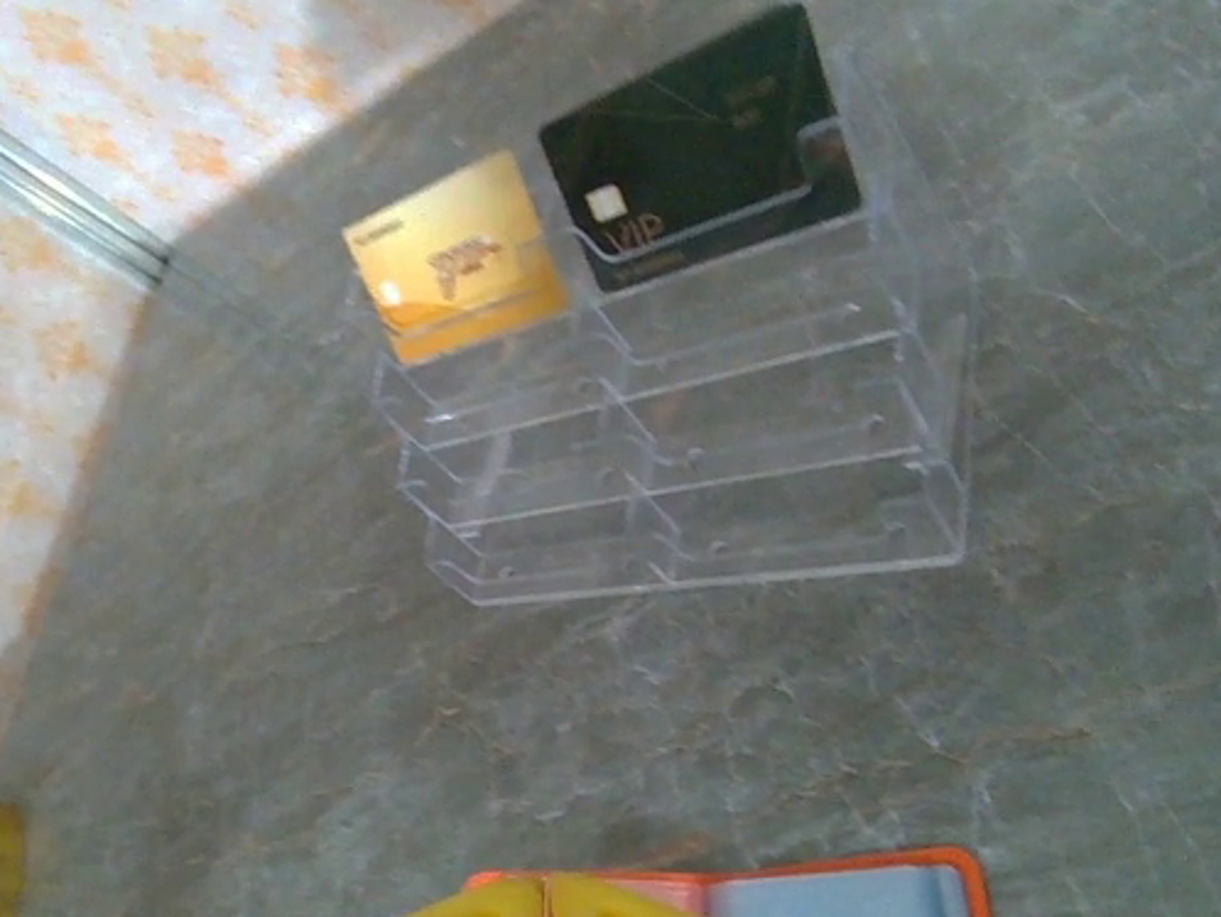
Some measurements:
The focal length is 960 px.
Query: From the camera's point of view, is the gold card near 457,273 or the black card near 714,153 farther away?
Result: the gold card
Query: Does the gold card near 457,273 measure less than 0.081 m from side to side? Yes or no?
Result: yes
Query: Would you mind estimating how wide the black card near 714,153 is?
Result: about 0.053 m
